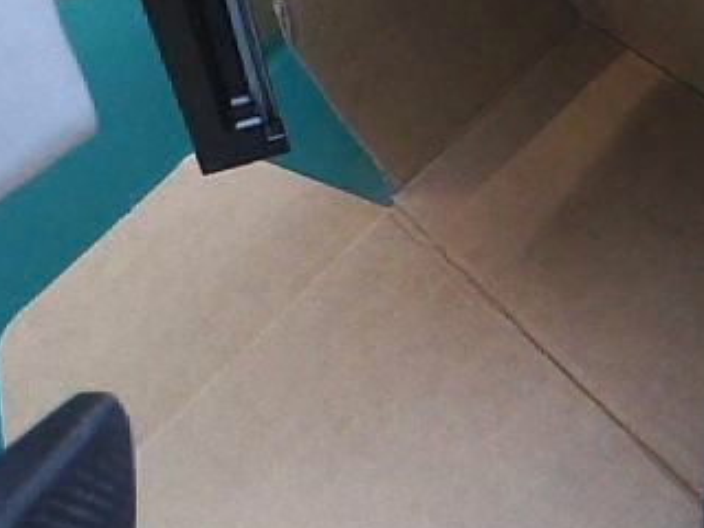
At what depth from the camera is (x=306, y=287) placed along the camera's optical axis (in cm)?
38.6

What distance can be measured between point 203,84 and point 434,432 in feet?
0.586

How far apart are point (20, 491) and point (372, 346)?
269 mm

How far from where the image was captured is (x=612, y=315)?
13.10 inches

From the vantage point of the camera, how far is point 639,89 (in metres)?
0.362

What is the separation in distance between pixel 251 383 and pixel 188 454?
3.1cm

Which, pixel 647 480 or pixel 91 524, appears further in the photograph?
pixel 647 480

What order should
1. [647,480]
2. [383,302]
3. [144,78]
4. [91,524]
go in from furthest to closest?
[144,78] → [383,302] → [647,480] → [91,524]

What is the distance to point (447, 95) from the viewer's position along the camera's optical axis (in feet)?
1.235

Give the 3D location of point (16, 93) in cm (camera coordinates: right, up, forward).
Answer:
(-3.3, 1.7, 10.9)

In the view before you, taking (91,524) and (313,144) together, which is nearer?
(91,524)

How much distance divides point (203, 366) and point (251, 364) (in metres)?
0.019

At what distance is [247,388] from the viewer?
378 mm

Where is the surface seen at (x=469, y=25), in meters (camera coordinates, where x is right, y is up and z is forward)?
(0.040, 0.082, 0.368)

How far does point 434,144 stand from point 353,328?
0.235ft

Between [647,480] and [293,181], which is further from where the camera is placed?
[293,181]

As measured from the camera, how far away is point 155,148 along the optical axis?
1.462 ft

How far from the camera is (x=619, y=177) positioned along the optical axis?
35.1 centimetres

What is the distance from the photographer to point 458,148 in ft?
1.257

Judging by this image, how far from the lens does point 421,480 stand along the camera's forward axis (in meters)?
0.337

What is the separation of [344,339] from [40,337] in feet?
0.428

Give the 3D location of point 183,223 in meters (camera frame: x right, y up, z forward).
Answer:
(-0.065, 0.016, 0.423)

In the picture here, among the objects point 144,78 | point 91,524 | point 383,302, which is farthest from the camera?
point 144,78
